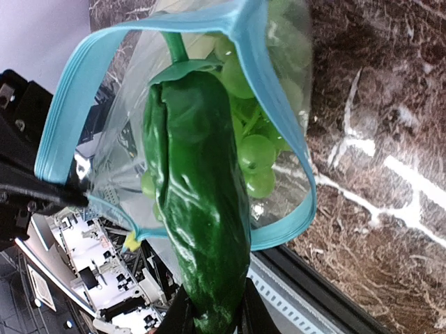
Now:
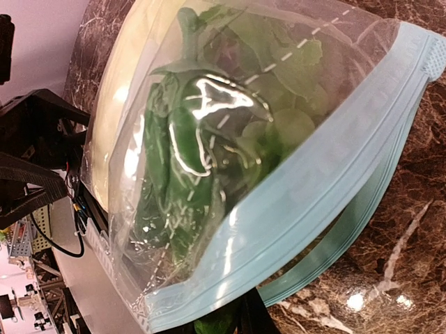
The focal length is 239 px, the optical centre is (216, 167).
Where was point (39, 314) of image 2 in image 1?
[120, 276]
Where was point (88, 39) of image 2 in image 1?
[102, 17]
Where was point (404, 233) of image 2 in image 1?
[348, 96]
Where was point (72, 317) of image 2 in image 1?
[148, 259]
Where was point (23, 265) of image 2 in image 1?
[97, 236]
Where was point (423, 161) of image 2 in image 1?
[346, 40]
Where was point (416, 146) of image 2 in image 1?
[338, 31]
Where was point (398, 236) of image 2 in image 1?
[345, 99]
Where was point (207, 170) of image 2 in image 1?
hidden
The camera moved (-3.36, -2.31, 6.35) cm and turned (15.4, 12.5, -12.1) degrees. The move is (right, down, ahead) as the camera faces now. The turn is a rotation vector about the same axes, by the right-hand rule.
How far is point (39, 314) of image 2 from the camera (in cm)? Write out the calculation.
Same point in image 1: (120, 276)
Lens distortion: too large to triangulate
Depth ≈ 213.2 cm
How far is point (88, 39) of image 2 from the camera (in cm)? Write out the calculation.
Same point in image 1: (102, 17)
Lens distortion: too large to triangulate
Depth ≈ 34.8 cm
